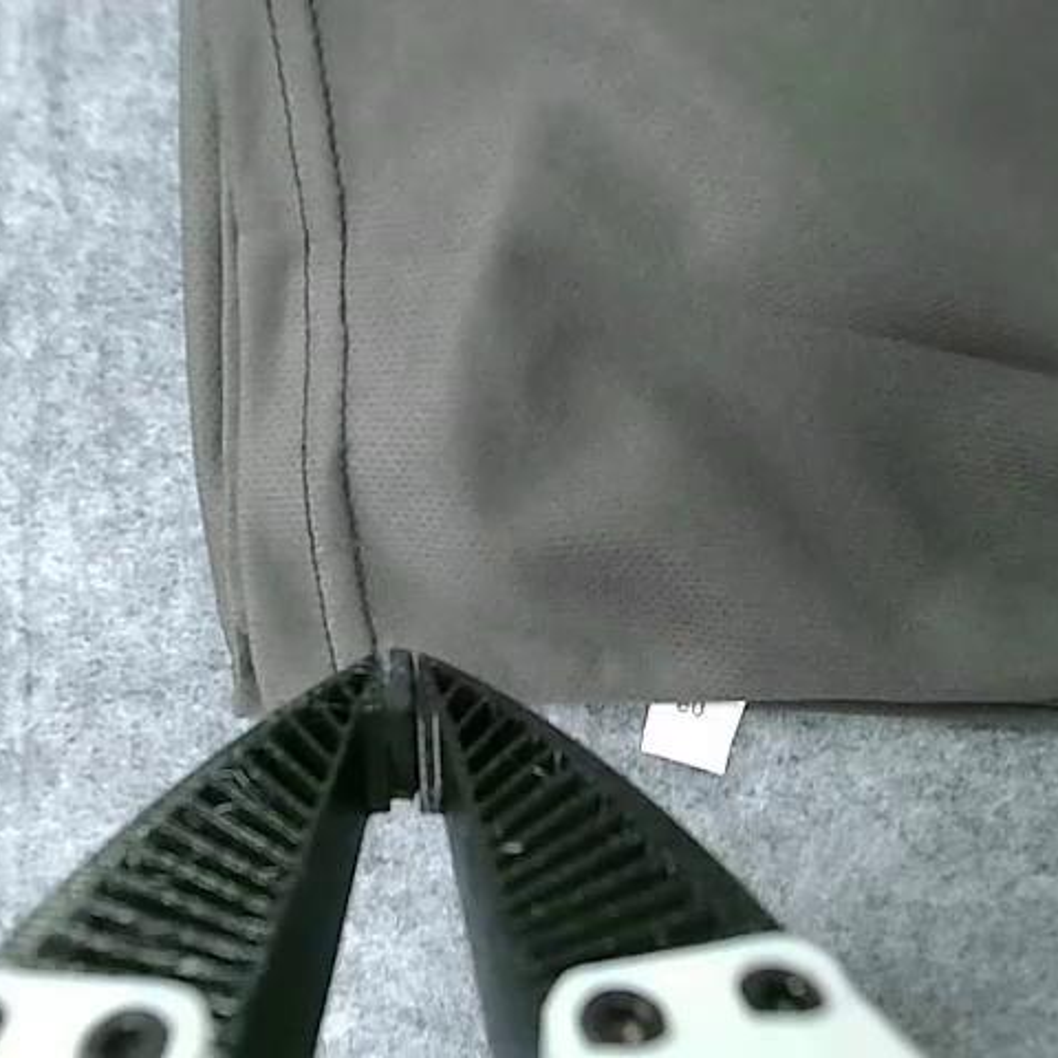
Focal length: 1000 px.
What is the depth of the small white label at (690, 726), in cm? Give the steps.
Real span ≈ 1.5 cm
Edge pixels: (646, 713), (733, 739)
Span in the image = sqrt((733 - 646)^2 + (739 - 713)^2) = 91 px
Distance from the camera = focal length * real span / span in the image = 1000 * 1.5 / 91 = 16.5 cm
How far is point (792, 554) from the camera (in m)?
0.159
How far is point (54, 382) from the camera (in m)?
0.167
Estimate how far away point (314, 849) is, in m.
0.094
